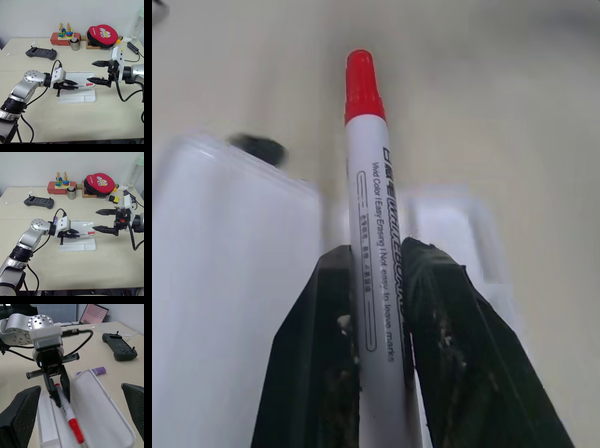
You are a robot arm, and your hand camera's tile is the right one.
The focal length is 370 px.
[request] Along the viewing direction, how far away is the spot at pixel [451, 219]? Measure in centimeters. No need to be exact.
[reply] 21 cm
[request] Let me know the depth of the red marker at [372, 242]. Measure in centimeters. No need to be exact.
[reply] 9 cm
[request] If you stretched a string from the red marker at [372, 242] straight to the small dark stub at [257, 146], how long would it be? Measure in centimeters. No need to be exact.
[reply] 19 cm
